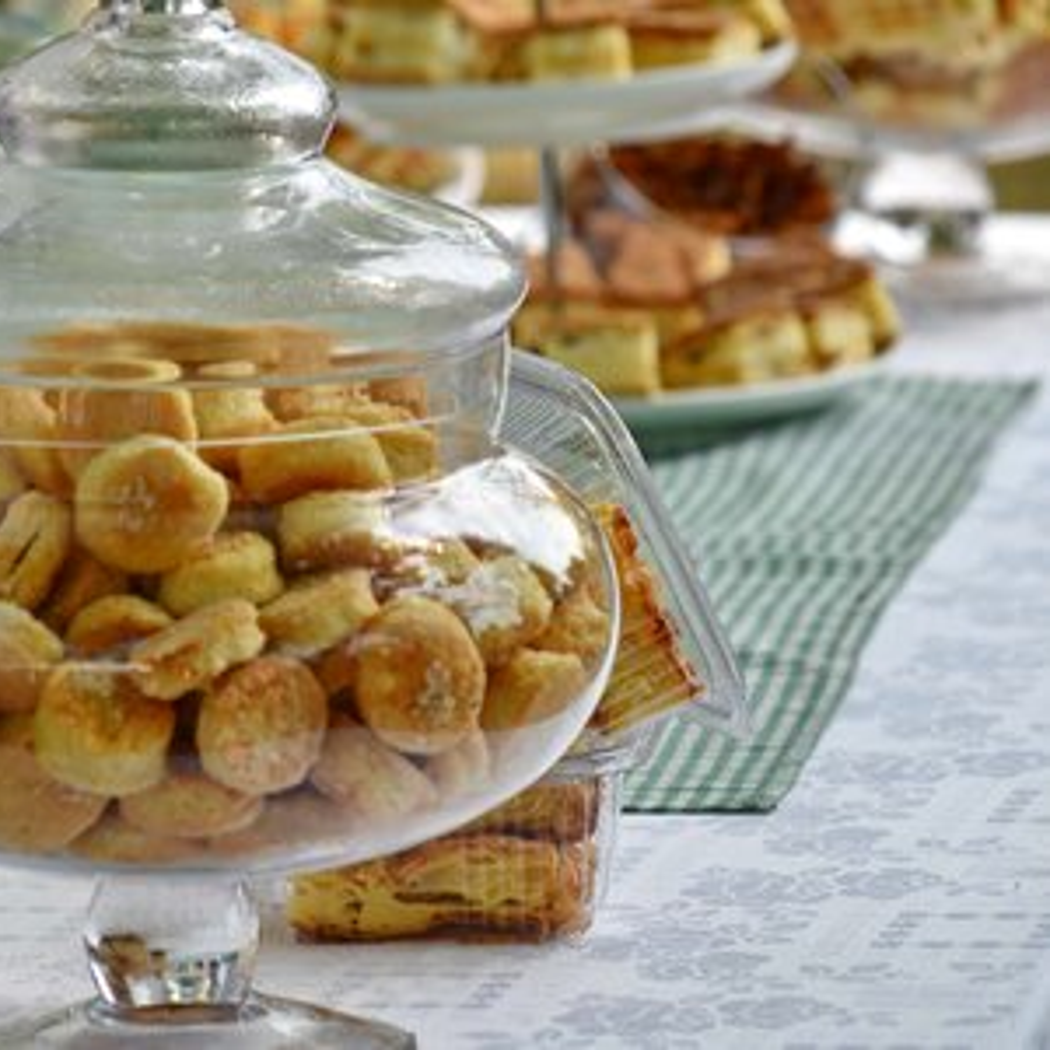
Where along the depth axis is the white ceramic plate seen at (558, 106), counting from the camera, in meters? 2.321 meters
